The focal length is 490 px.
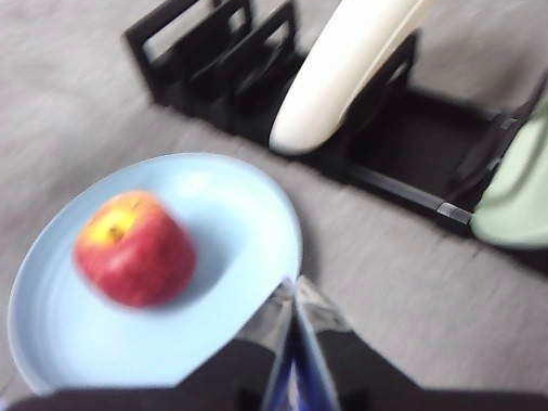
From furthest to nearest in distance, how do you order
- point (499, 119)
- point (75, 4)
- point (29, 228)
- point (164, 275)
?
point (75, 4) → point (29, 228) → point (499, 119) → point (164, 275)

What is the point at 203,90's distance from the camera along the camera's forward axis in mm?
460

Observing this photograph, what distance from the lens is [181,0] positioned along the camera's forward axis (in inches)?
17.78

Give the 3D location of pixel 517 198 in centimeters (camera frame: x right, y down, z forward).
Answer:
(16.7, -0.4, 32.9)

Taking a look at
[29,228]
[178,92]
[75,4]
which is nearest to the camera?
[29,228]

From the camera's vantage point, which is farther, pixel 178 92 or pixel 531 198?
pixel 178 92

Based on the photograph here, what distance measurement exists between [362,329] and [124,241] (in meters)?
0.160

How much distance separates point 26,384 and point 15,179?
0.653 ft

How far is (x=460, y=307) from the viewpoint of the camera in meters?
0.314

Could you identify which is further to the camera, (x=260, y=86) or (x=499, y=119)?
(x=260, y=86)

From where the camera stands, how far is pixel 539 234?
23.5 centimetres

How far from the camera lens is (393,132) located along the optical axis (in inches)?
16.19

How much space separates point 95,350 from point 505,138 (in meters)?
0.322

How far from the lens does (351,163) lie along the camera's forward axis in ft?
1.232

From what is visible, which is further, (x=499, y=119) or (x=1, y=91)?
(x=1, y=91)

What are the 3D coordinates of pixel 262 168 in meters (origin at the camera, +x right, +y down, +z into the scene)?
(-0.010, -0.032, 0.417)

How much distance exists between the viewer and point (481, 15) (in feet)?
1.625

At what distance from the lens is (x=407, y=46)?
1.204 ft

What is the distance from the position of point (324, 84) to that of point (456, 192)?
141 millimetres

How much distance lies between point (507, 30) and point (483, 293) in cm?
29.5

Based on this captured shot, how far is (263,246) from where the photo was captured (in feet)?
1.183

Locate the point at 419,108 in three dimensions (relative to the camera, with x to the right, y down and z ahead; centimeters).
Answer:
(12.6, -8.4, 41.7)

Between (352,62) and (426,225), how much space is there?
0.147 metres
